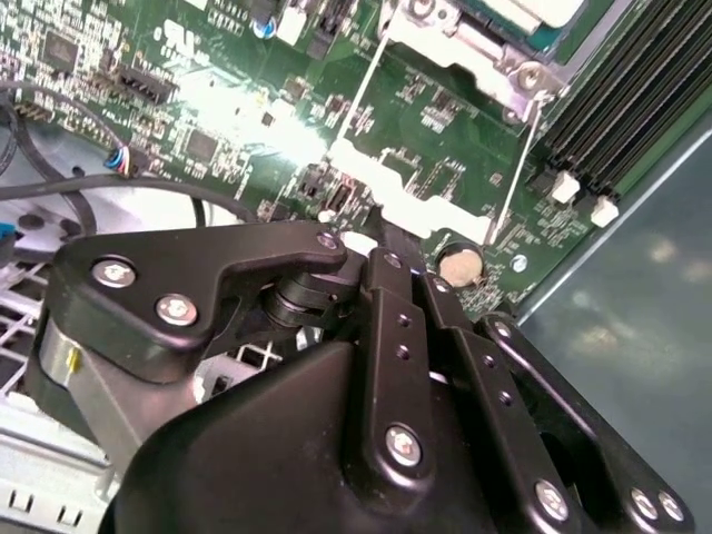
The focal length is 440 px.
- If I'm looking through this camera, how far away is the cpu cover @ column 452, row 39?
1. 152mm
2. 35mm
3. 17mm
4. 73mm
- 1
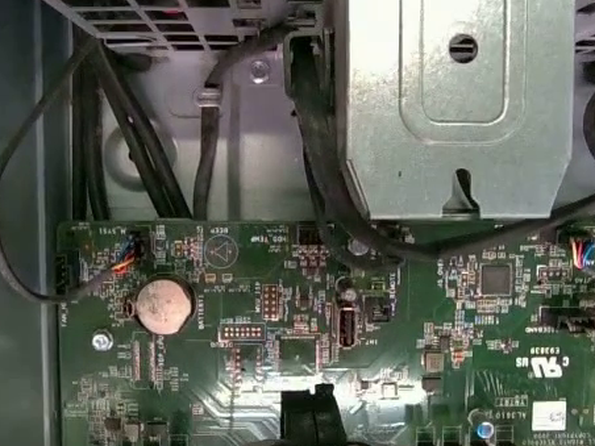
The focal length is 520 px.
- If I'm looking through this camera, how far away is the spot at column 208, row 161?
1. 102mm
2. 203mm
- 2
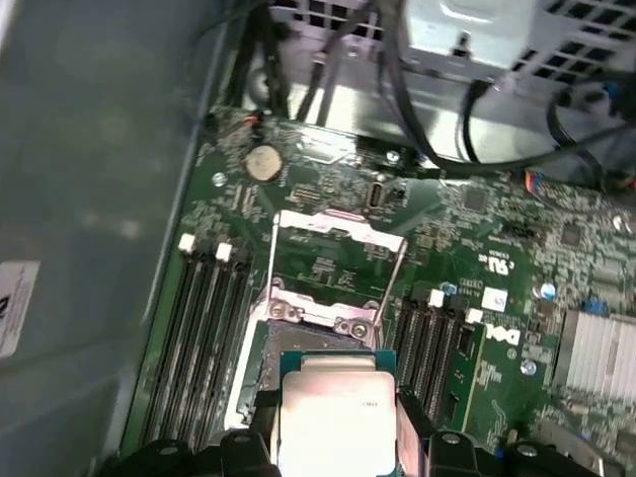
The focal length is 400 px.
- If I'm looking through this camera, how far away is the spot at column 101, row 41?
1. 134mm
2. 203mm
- 1
